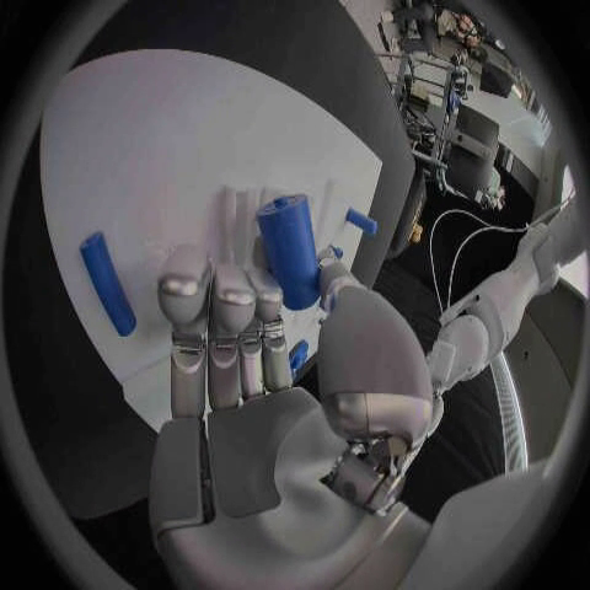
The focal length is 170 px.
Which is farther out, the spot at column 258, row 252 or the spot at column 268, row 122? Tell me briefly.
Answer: The spot at column 258, row 252, I'd say.
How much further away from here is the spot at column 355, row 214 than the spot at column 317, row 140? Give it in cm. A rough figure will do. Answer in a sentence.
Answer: I'd say 7 centimetres.
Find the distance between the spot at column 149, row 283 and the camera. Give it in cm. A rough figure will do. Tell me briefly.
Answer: 8 centimetres from the camera.
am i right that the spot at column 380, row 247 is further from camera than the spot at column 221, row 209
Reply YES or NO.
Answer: YES
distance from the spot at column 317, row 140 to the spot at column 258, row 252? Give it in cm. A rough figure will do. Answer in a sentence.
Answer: That's roughly 10 centimetres.
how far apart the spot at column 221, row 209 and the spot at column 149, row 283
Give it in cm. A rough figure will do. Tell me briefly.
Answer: Around 6 centimetres, point to point.
